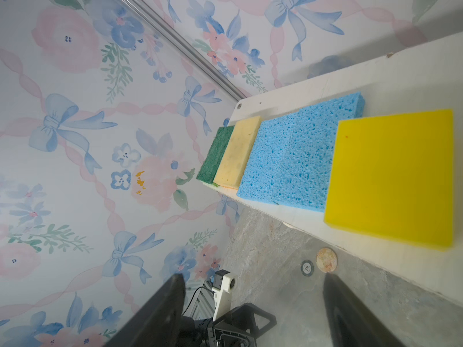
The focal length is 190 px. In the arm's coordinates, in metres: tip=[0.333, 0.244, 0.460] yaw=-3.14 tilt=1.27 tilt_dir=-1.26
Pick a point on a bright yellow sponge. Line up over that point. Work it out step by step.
Bright yellow sponge: at (390, 177)
Going straight down, the gripper lands at: (423, 323)
Offset right in the image ~ 0.069 m (measured in the arm's xy plane; from this camera angle, the point appears left of the landing spot)
Offset up in the image ~ 0.061 m
Image right, in the arm's axes = (cos(yaw), sin(yaw)) = (cos(-3.14), sin(-3.14)) = (-1.000, -0.002)
Image up, in the arm's axes = (-sin(yaw), cos(yaw)) = (0.002, -1.000)
Move = offset right * image right + offset up * image up = 0.069 * (-1.000, -0.002) + 0.061 * (0.002, -1.000) = (-0.069, -0.061) m
Target = tip + move = (0.333, 0.244) + (-0.069, -0.061) = (0.264, 0.183) m
Distance to move = sqrt((-0.069)**2 + (-0.061)**2) = 0.092 m
Lined up already (within 0.02 m)? 0.092 >= 0.02, so no
